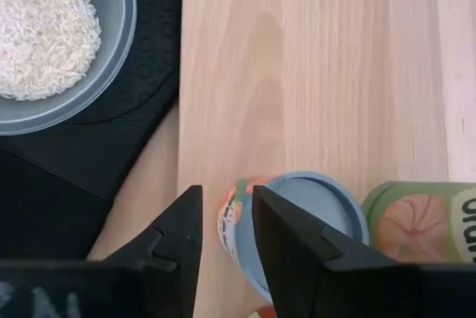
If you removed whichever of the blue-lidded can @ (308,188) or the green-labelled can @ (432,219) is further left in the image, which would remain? the green-labelled can
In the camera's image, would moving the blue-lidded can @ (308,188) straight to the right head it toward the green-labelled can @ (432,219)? yes
